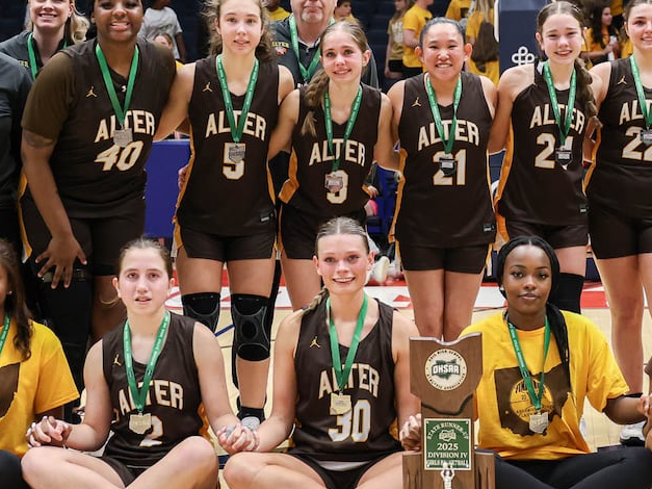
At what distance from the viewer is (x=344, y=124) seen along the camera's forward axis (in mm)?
4785

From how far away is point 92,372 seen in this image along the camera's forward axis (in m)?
4.20

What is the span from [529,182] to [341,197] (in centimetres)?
67

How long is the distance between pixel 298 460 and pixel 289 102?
4.56ft

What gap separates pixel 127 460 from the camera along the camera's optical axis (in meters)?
4.20

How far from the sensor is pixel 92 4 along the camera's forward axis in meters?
4.74

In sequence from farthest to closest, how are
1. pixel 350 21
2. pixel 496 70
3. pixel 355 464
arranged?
pixel 496 70, pixel 350 21, pixel 355 464

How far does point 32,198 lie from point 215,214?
606 millimetres

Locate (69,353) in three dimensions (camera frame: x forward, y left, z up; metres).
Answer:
(4.81, 0.88, -0.38)

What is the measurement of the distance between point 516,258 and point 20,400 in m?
1.57

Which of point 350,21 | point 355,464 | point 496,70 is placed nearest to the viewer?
point 355,464

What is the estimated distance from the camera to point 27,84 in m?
4.83

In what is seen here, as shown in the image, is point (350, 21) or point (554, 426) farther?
point (350, 21)

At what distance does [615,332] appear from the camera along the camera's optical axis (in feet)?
16.3

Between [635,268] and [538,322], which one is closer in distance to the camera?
[538,322]

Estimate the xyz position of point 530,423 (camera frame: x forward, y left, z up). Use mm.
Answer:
(4040, -617, -543)

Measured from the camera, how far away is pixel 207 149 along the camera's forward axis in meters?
4.75

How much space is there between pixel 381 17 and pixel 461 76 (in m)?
10.1

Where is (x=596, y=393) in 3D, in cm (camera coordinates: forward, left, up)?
(402, -81, -45)

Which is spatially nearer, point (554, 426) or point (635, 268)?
point (554, 426)

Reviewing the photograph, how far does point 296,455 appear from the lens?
4.08 m

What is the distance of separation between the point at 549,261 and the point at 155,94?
5.05 ft

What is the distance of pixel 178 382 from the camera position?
4.15 meters
